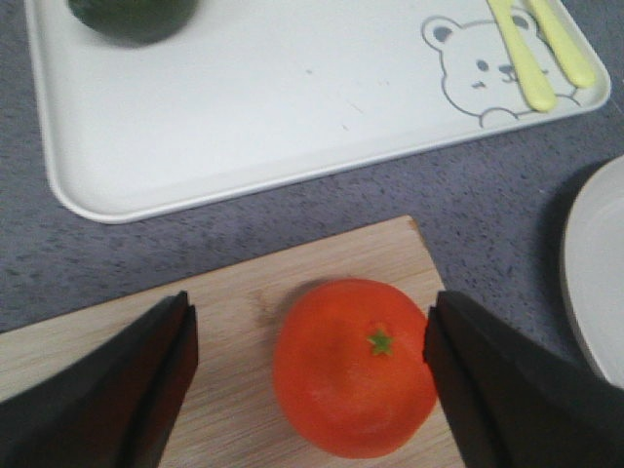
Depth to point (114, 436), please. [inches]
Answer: 3.1 inches, roughly.
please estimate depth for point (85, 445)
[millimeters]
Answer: 69 millimeters, roughly.
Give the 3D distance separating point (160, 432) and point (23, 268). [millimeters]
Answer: The distance is about 182 millimeters.
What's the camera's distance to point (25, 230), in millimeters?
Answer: Looks like 248 millimeters.
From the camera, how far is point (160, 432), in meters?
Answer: I'd estimate 0.098 meters.
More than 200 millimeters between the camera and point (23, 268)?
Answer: yes
